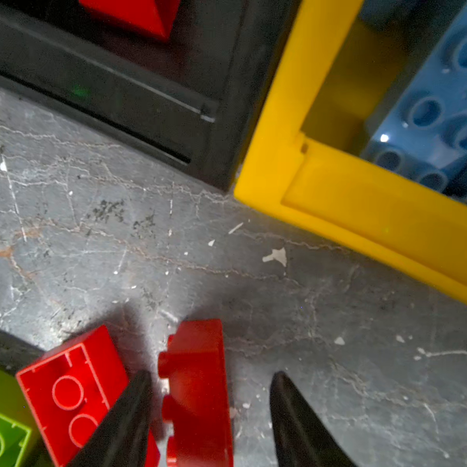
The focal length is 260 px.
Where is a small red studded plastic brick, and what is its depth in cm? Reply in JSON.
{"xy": [194, 355], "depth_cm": 9.2}
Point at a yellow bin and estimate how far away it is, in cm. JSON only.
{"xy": [421, 242], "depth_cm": 8.0}
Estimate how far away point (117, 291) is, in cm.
12.6
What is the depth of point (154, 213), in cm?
12.4
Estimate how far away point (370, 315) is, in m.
0.119
